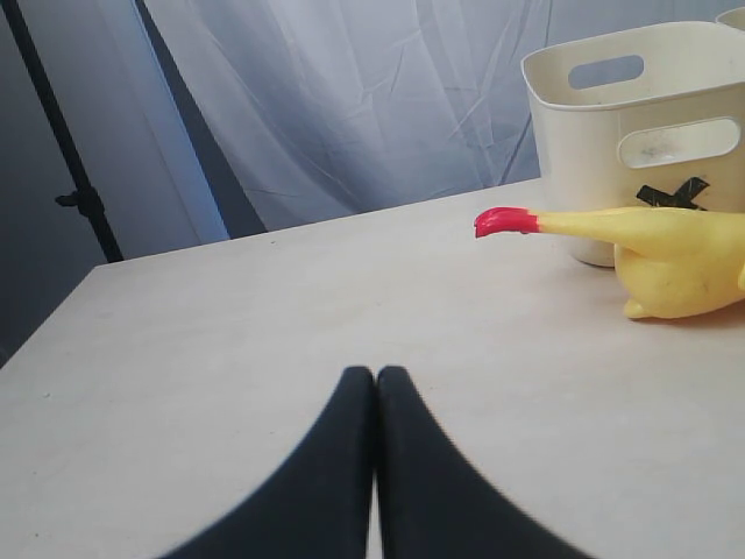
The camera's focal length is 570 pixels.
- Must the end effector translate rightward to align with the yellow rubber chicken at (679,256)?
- yes
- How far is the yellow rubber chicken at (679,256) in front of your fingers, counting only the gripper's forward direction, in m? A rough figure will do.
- 0.25 m
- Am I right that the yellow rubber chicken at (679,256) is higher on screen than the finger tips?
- yes
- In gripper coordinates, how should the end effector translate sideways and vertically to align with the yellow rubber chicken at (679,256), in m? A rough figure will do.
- right: 0.20 m and down: 0.06 m
